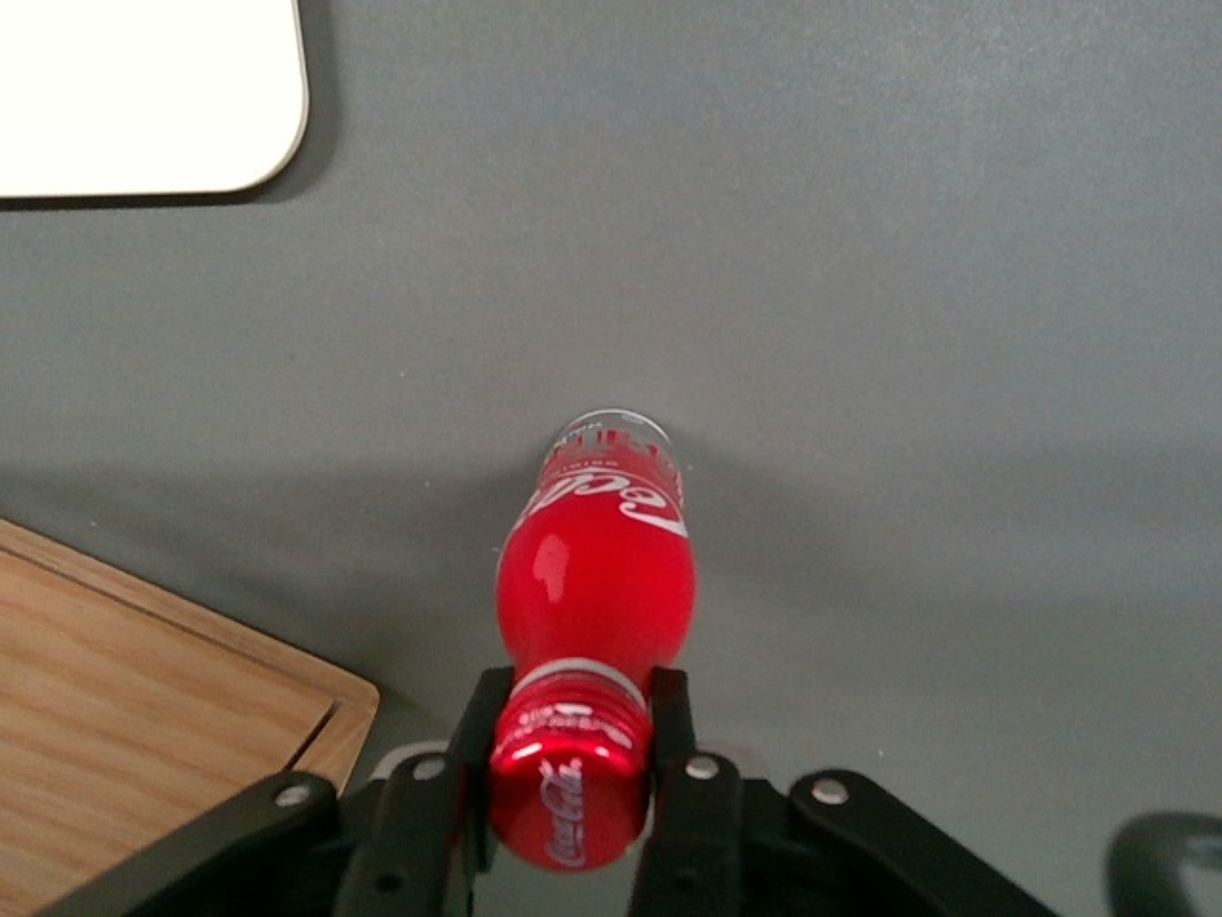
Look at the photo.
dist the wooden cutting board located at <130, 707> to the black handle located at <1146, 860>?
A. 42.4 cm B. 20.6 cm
A
